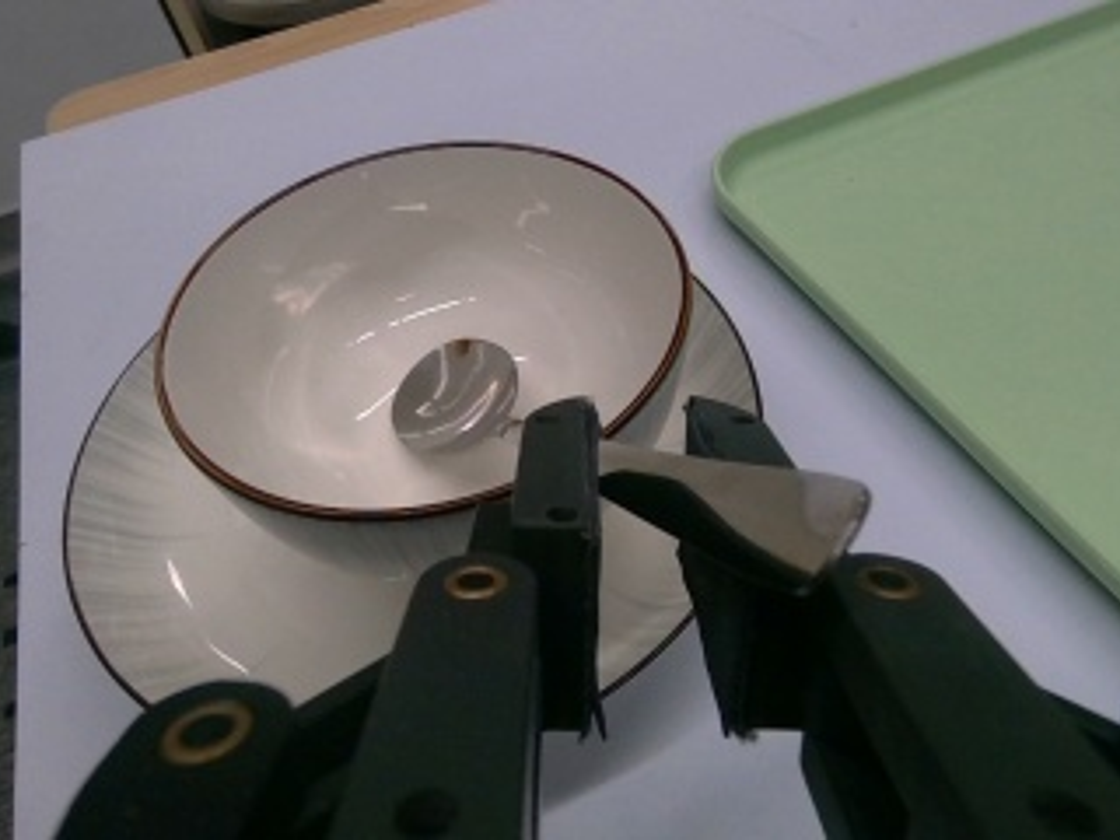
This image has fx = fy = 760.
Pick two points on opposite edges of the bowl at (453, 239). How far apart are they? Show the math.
Physical span ~ 11.4 cm
Edge pixels: (167, 414), (678, 243)
Apparent span = sqrt((678 - 167)**2 + (414 - 243)**2) = 539 px
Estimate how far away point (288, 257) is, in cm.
19.3
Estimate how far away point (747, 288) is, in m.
0.259
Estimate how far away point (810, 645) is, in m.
0.078
